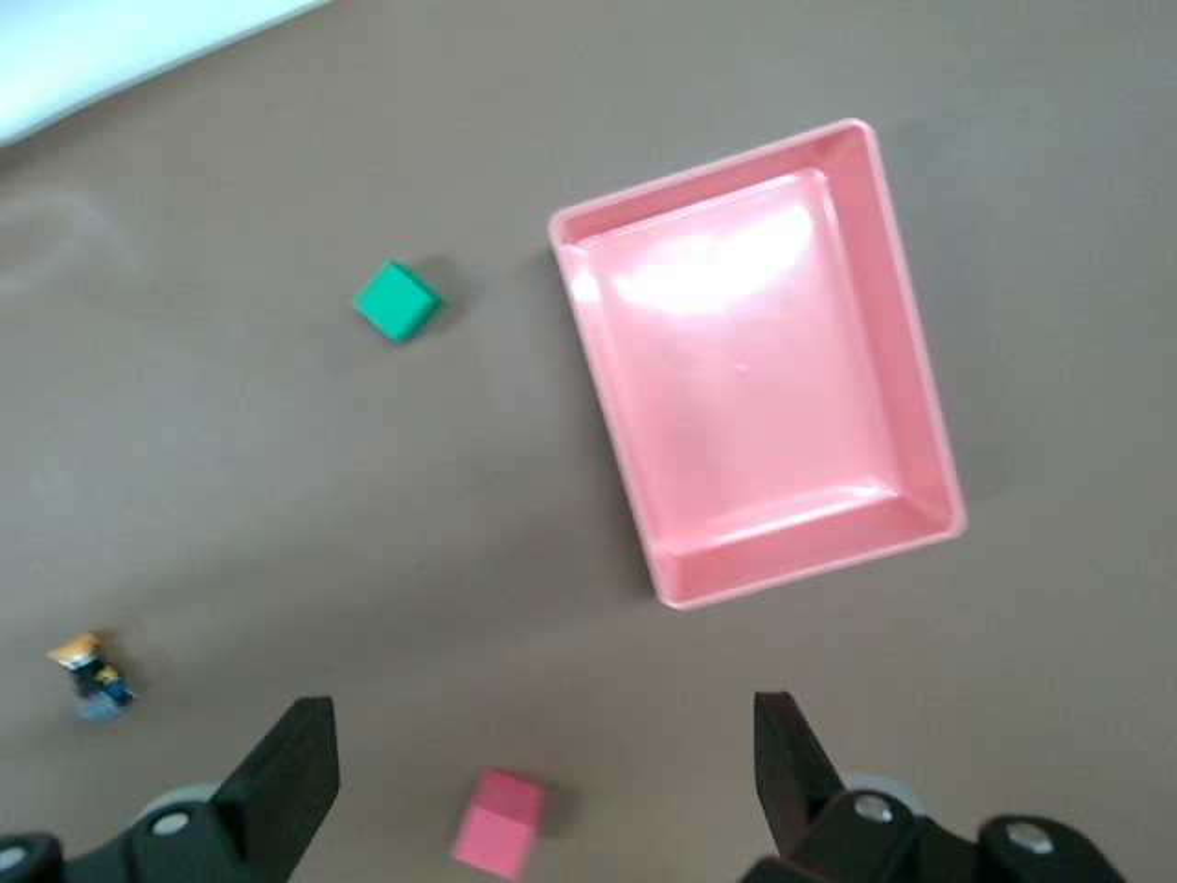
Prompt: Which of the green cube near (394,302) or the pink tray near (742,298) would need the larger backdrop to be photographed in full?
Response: the pink tray

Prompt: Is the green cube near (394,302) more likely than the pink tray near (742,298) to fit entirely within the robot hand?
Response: yes

